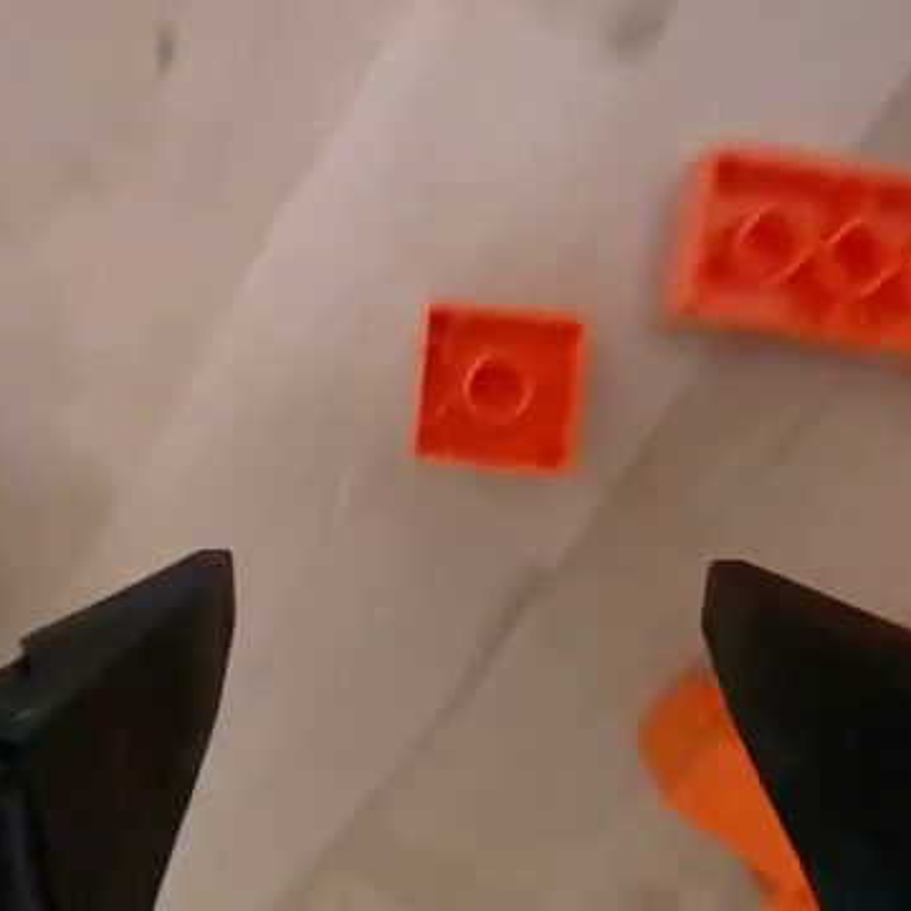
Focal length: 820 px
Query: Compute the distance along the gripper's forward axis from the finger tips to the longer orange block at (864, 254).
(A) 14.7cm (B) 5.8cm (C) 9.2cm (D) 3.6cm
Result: (B)
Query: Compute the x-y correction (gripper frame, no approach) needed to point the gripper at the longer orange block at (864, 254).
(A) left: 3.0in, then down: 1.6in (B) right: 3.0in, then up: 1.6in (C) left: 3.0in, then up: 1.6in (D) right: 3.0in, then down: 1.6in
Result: (B)
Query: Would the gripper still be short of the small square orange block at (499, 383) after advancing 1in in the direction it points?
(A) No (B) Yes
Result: (B)
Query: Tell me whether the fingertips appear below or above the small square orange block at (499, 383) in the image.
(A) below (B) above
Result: (A)
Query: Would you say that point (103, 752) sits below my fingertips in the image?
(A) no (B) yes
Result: (B)
